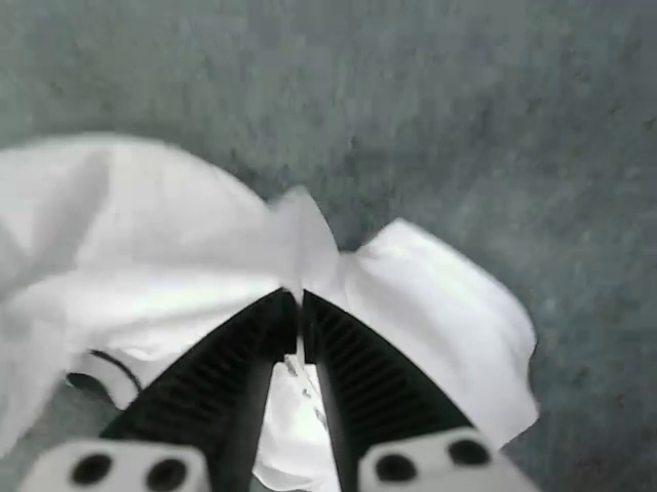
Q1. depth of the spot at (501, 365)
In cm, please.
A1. 22.7 cm.

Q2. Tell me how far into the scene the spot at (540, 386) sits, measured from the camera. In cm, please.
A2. Somewhere near 23.8 cm.

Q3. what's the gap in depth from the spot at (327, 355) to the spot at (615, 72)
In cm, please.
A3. Something like 10.5 cm.

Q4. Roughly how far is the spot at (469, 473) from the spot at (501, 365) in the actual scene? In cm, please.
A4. Close to 17.0 cm.

